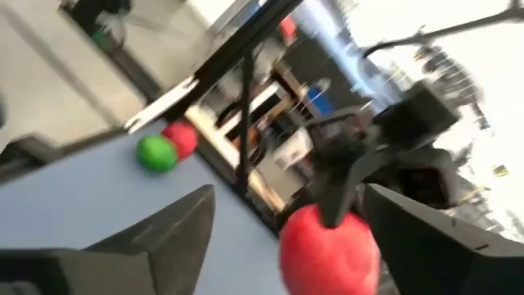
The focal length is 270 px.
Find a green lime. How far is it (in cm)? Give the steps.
Position in the image: (155, 148)
Edges: (157, 135), (157, 171)
Span in pixels = 171 - 135 = 36 px
Real span ≈ 5.5 cm
Distance = focal length * real span / span in pixels = 270 * 5.5 / 36 = 41.2 cm
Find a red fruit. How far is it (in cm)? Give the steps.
Position in the image: (178, 132)
Edges: (173, 124), (192, 152)
Span in pixels = sqrt((192 - 173)^2 + (152 - 124)^2) = 34 px
Real span ≈ 6.0 cm
Distance = focal length * real span / span in pixels = 270 * 6.0 / 34 = 47.6 cm
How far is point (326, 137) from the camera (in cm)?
24.4
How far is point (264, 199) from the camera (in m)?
0.65
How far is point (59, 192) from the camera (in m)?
0.28
